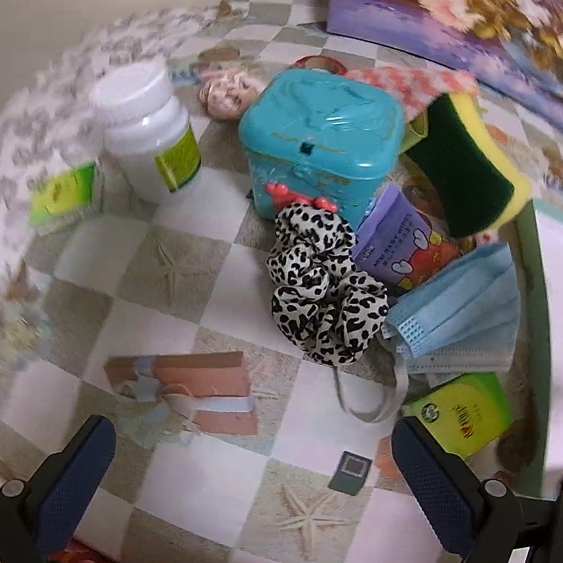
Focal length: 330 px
From which side should air be blown at the white bottle at pixel [151, 138] to move it away from the photo's middle, left or right?
=> right
With y growing downward, would a filter keeping objects whose y is greater than the y of the white bottle at pixel [151, 138] keep the blue face mask at pixel [461, 318]?
=> yes
Which way, left or right, would the blue face mask at pixel [461, 318] travel in the picture if someone kicked it straight away from the leopard-print scrunchie at pixel [328, 306]?
=> right
If this photo were flipped upside down, would the green tissue pack at pixel [464, 414] appear above the leopard-print scrunchie at pixel [328, 306]?
=> yes
To increase the gap between the white bottle at pixel [151, 138] and the leopard-print scrunchie at pixel [328, 306] by moving only the white bottle at pixel [151, 138], do I sweep it left or right in the image?
=> left
